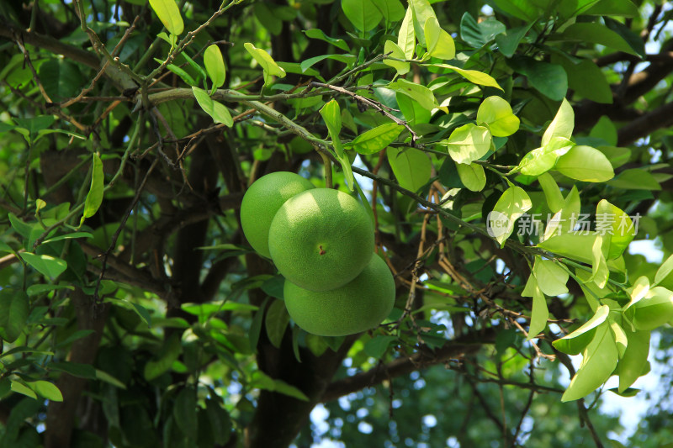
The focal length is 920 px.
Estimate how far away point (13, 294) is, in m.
1.311
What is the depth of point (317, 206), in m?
0.999
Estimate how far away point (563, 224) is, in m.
1.003
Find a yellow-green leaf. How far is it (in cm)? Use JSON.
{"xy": [594, 365], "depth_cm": 91.0}
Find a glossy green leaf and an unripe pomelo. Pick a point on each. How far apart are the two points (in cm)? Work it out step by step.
Glossy green leaf: at (334, 132), depth ≈ 96.2 cm
Unripe pomelo: at (344, 303), depth ≈ 107.0 cm
Offset across the image ≈ 18.9 cm
Depth offset = 107.0 − 96.2 = 10.8 cm
Straight-line distance = √(offset across the image² + depth offset²) = √(18.9² + 10.8²) = 21.8 cm
